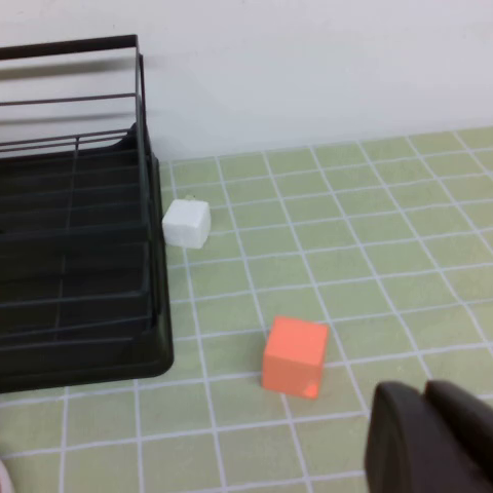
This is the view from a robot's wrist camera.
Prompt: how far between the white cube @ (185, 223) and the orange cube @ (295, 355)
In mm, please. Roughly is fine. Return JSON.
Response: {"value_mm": 175}

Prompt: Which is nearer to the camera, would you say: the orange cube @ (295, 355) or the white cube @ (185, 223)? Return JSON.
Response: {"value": "orange cube"}

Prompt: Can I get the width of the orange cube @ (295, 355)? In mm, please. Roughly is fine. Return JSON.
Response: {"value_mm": 38}

